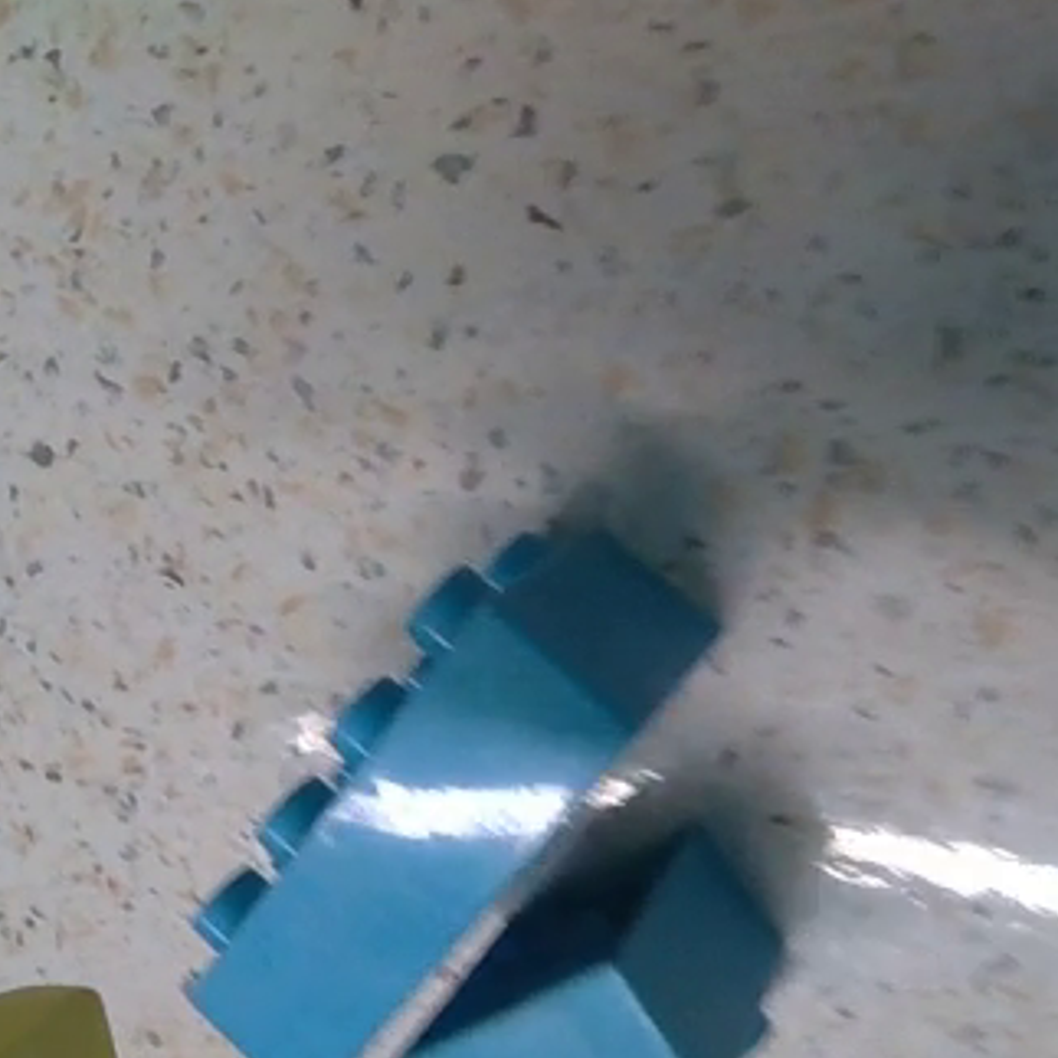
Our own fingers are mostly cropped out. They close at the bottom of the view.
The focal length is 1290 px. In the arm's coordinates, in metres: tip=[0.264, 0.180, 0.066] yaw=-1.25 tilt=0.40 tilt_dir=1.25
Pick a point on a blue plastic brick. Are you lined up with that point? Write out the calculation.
Blue plastic brick: pixel (558, 643)
Going straight down, the gripper lands at: (783, 771)
Error right in the image: about -0.016 m
Error up in the image: about 0.021 m
Image right, in the arm's axes = (cos(yaw), sin(yaw)) = (cos(-1.25), sin(-1.25)) = (0.315, -0.949)
Image up, in the arm's axes = (-sin(yaw), cos(yaw)) = (0.949, 0.315)
Move = error right * image right + error up * image up = -0.016 * (0.315, -0.949) + 0.021 * (0.949, 0.315) = (0.015, 0.022) m
Target = tip + move = (0.264, 0.180) + (0.015, 0.022) = (0.279, 0.202) m
Distance to move = sqrt(0.015^2 + 0.022^2) = 0.027 m
Lined up (within 0.02 m)? 0.027 >= 0.02, so no
